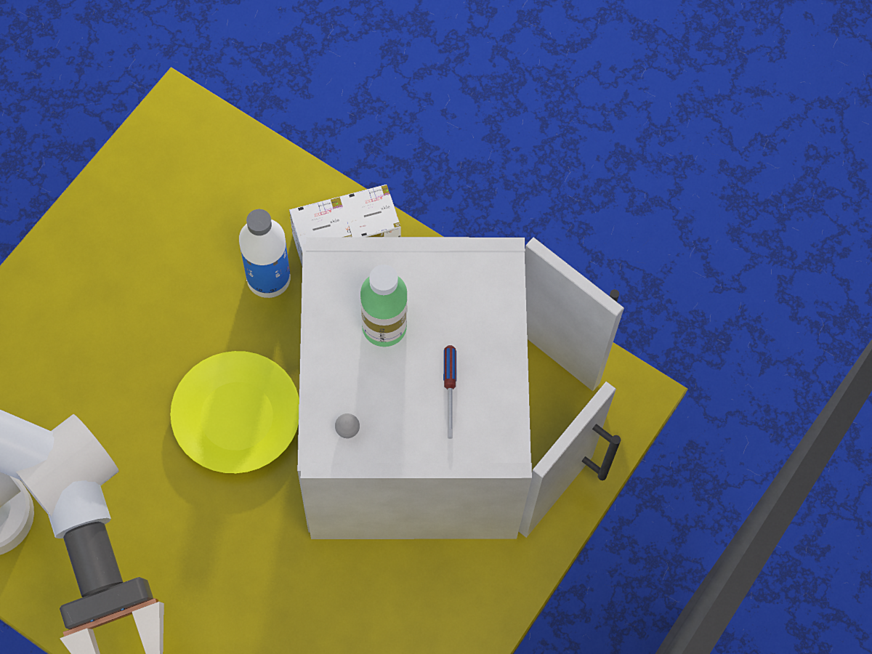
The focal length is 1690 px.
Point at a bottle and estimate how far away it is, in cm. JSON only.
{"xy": [384, 307], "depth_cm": 181.7}
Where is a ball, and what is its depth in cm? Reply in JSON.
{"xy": [346, 426], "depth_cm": 184.7}
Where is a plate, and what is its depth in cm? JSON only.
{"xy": [235, 412], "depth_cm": 214.1}
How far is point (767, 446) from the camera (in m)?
3.098
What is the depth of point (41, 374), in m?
2.159
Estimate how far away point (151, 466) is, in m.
2.116
